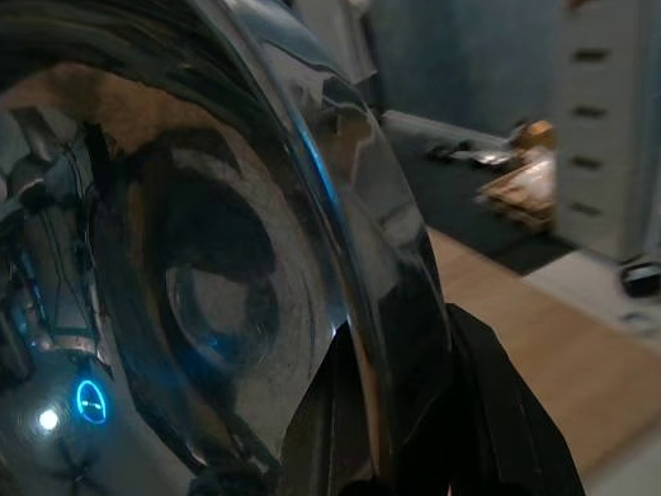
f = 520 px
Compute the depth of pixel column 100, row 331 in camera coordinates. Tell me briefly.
In this image, the depth of pixel column 100, row 331 is roughly 6.3 in.
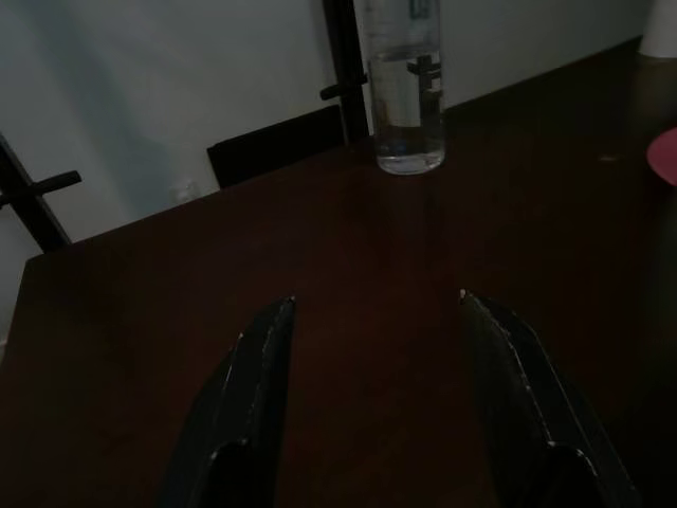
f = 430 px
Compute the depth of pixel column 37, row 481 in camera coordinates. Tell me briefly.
In this image, the depth of pixel column 37, row 481 is roughly 8.7 in.
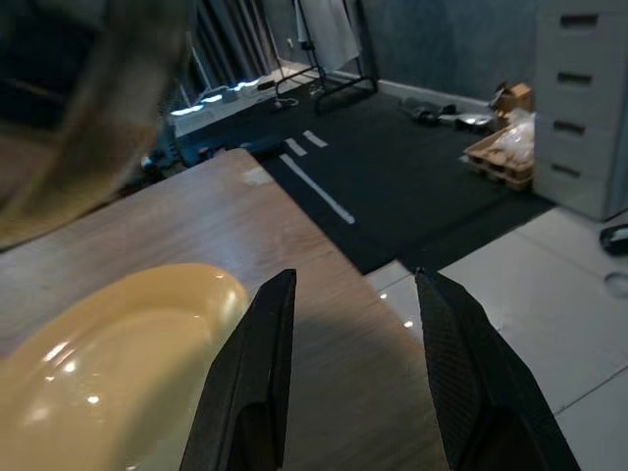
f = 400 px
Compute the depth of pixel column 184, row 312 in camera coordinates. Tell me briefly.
In this image, the depth of pixel column 184, row 312 is roughly 11.1 in.
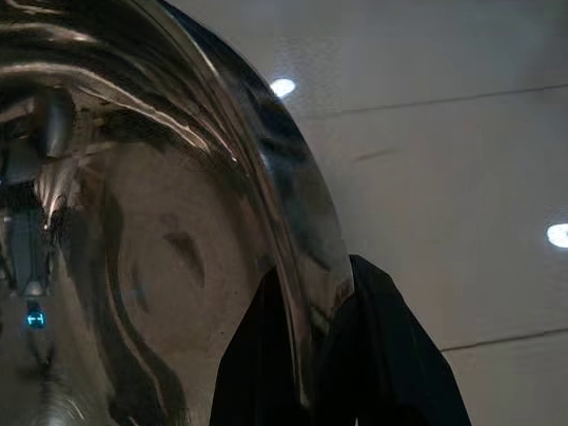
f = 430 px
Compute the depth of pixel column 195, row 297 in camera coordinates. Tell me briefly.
In this image, the depth of pixel column 195, row 297 is roughly 4.8 in.
